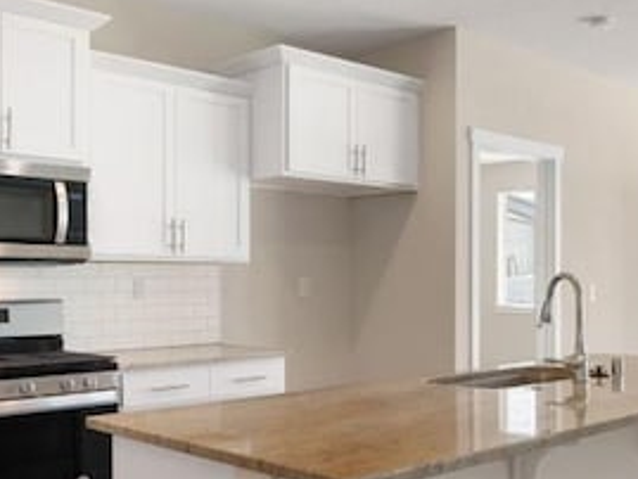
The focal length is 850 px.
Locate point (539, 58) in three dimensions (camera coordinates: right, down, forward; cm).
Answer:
(141, -116, 536)

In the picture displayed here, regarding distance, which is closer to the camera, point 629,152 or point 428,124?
point 428,124

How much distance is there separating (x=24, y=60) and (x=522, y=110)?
2.89 meters

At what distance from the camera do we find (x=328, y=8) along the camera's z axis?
4.57 m

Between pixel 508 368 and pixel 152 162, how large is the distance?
2.02 metres

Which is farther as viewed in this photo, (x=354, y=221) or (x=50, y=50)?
(x=354, y=221)

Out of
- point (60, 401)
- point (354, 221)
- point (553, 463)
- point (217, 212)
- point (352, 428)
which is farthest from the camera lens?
point (354, 221)

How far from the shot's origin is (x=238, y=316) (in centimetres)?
481

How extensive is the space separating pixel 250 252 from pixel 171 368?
108 centimetres

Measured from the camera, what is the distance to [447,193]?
478 centimetres

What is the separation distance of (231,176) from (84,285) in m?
0.90

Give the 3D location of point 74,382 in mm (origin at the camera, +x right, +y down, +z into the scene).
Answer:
(-965, 582, 3558)

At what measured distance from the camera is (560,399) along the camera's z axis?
236 centimetres

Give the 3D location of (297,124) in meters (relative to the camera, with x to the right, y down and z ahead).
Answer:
(-0.09, -0.58, 4.42)

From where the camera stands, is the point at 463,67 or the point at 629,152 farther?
the point at 629,152

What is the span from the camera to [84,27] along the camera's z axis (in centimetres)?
388

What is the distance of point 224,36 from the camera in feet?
16.0

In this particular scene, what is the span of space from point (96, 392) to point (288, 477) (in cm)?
220

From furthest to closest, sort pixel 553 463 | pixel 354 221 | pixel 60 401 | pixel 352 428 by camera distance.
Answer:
pixel 354 221, pixel 60 401, pixel 553 463, pixel 352 428

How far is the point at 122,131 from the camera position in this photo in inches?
162

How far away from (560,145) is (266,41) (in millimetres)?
1999

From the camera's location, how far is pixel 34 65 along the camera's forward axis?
3.75m

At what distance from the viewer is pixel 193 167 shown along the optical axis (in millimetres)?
4360
